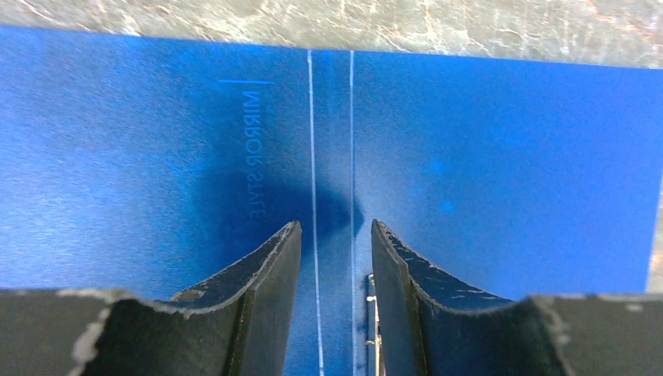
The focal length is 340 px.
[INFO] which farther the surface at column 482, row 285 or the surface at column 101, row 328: the surface at column 482, row 285
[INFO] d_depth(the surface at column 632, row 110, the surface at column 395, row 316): 12.9 cm
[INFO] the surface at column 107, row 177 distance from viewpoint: 13.8 cm
